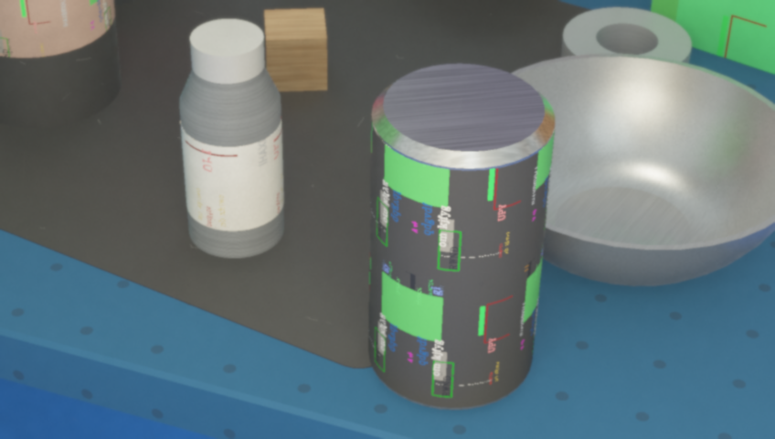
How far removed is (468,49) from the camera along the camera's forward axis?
0.827m

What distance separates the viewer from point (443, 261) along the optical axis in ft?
1.838

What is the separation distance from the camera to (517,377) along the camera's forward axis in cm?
60.9

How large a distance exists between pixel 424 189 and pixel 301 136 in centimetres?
22.4

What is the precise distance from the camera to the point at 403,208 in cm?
55.5

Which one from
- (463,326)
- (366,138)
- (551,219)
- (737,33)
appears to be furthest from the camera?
(737,33)

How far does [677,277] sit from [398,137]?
0.157 meters

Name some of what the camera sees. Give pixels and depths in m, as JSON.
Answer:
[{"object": "can", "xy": [457, 233], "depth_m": 0.552}, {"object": "bottle", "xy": [232, 143], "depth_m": 0.647}]

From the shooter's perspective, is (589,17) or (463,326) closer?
(463,326)

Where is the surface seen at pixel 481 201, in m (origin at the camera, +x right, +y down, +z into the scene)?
(0.033, -0.006, 0.544)

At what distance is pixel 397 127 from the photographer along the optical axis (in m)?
0.547

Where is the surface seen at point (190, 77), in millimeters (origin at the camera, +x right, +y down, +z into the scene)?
(-82, -59, 649)

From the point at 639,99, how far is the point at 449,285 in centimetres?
20.8

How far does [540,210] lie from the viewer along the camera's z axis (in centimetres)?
56.7

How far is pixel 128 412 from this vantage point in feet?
2.112

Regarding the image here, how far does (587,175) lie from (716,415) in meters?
0.157

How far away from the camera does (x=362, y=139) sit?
2.488 feet

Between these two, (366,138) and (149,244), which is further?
(366,138)
